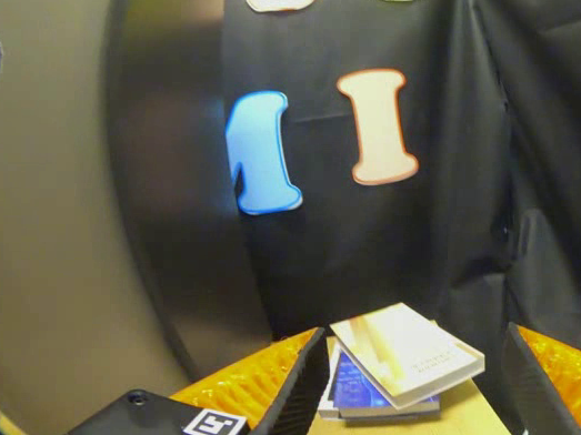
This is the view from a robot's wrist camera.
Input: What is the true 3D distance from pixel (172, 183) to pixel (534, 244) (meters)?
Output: 0.746m
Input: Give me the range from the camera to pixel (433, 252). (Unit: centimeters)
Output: 82.0cm
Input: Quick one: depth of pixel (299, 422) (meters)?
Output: 0.105m
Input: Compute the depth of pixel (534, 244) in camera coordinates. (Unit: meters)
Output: 0.659m
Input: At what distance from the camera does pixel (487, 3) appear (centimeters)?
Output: 59.8cm
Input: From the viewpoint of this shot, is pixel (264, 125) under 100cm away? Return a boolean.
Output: True
